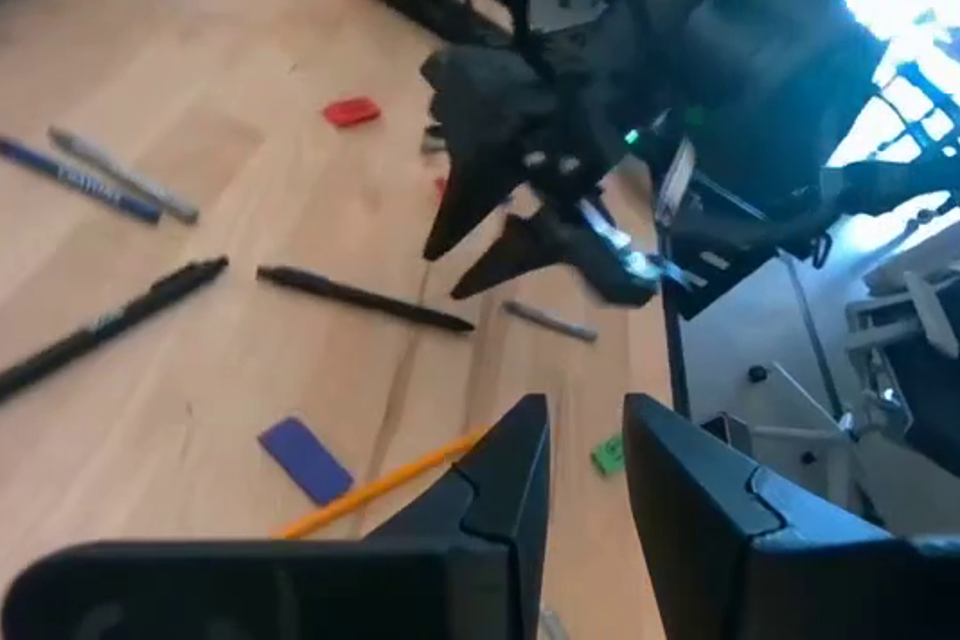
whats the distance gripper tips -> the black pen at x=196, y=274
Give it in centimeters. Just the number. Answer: 29.7
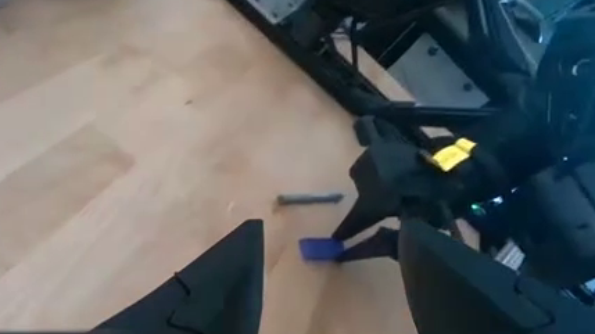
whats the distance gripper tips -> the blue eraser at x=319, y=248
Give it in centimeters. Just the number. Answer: 31.4
